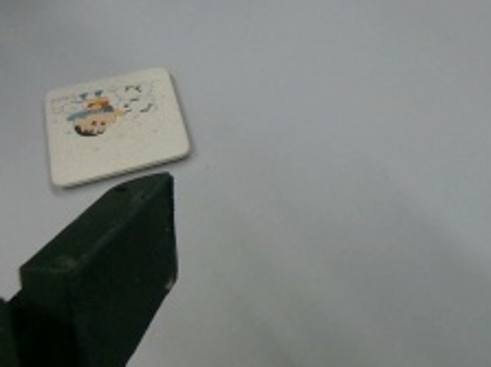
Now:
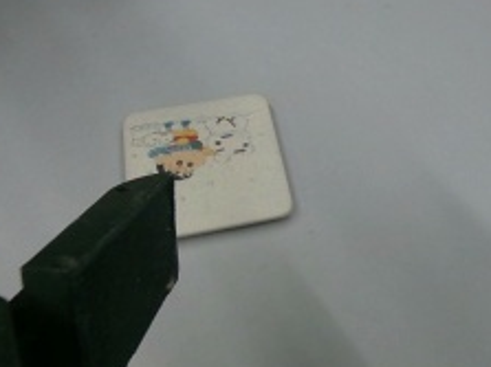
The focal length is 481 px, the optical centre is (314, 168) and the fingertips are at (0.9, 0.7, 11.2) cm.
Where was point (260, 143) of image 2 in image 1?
[162, 103]
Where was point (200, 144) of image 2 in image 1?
[111, 108]
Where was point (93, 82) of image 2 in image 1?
[17, 68]
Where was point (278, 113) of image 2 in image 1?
[179, 81]
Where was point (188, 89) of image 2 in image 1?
[100, 67]
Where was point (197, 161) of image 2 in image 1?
[108, 120]
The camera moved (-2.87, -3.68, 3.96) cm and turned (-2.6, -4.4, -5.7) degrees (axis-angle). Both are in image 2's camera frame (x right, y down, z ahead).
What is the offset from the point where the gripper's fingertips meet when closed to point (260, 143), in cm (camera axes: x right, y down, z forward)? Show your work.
In image 1: (162, 103)
Lens distortion: small
With the camera's turn undone = (162, 103) rotated by (2.6, 4.4, 5.7) degrees = (209, 69)
Shift in y = 69 − 143 = -74 px
Pixels from centre = 69 − 168 = -99 px
Depth = (focal length × move down − pixels from centre × move ahead) / shift = (481 × (-3.68) − (-99) × 3.96) / (-74) = (-1770.08 − (-392.04)) / (-74) = -1378.04 / (-74) = 18.6 cm
Right of the camera = (x − centre x) × depth / focal length = (260 − 314) × 18.6 / 481 = -2.1 cm
Down from the camera = (y − centre y) × depth / focal length = (143 − 168) × 18.6 / 481 = -1.0 cm
From the fingertips = (right, down, depth) − fingertips = (-2.1, -1.0, 18.6) − (0.9, 0.7, 11.2) = (-3.0, -1.7, 7.4) cm
Between the fingers? no
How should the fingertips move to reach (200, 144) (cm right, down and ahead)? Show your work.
In image 1: (111, 108)
Lens distortion: small
With the camera's turn undone = (111, 108) rotated by (2.6, 4.4, 5.7) degrees = (160, 70)
Shift in y = 70 − 144 = -74 px
Pixels from centre = 70 − 168 = -98 px
Depth = (focal length × move down − pixels from centre × move ahead) / shift = (481 × (-3.68) − (-98) × 3.96) / (-74) = (-1770.08 − (-388.08)) / (-74) = -1382 / (-74) = 18.7 cm
Right of the camera = (x − centre x) × depth / focal length = (200 − 314) × 18.7 / 481 = -4.4 cm
Down from the camera = (y − centre y) × depth / focal length = (144 − 168) × 18.7 / 481 = -0.9 cm
From the fingertips = (right, down, depth) − fingertips = (-4.4, -0.9, 18.7) − (0.9, 0.7, 11.2) = (-5.3, -1.6, 7.5) cm
Between the fingers? no
